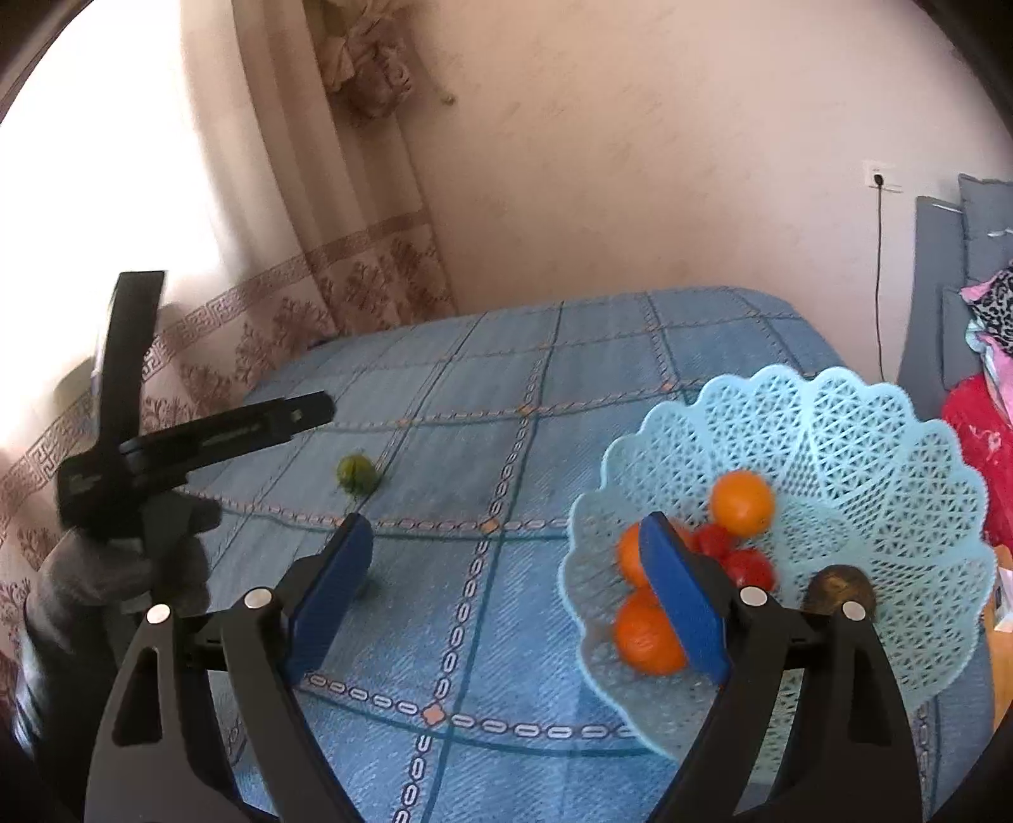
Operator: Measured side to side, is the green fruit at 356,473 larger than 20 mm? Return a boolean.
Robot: true
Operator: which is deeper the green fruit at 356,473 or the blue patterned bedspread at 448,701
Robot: the green fruit
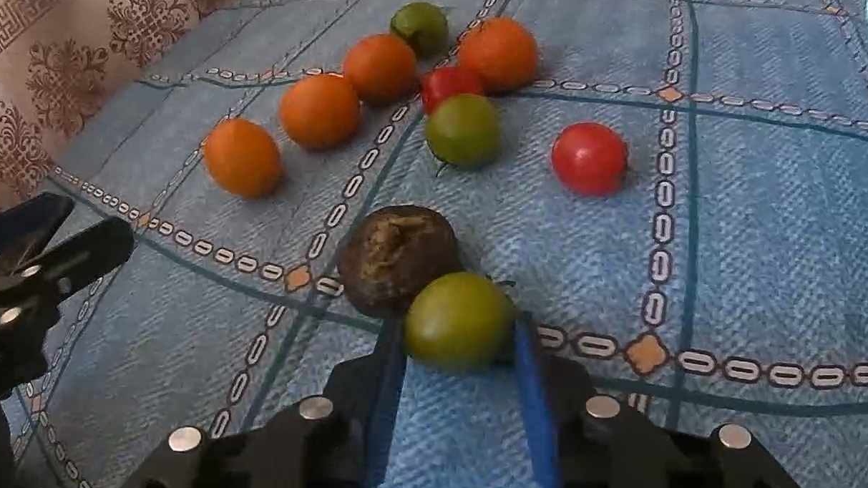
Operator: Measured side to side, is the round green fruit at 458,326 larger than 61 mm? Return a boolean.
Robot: false
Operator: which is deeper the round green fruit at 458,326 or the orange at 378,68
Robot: the orange
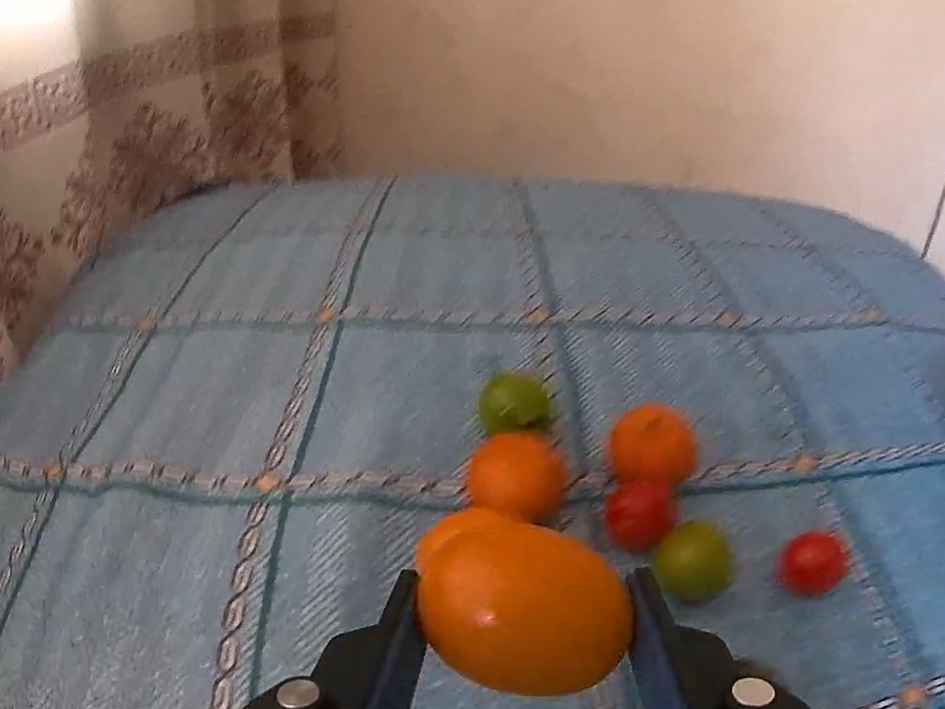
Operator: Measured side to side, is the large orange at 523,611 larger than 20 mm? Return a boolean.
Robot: true
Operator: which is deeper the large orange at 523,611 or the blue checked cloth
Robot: the blue checked cloth
